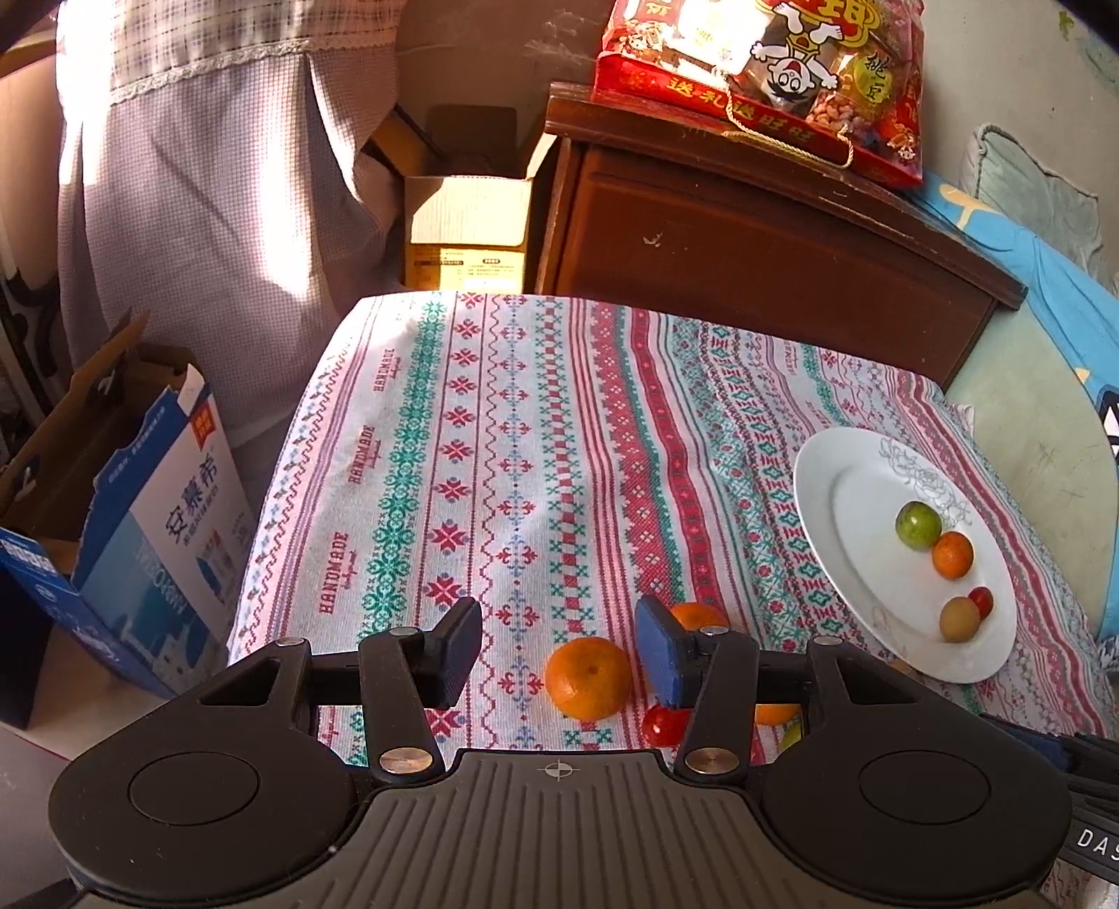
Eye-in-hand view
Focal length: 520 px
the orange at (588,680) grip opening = 1.3 inches
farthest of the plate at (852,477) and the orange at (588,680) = The plate
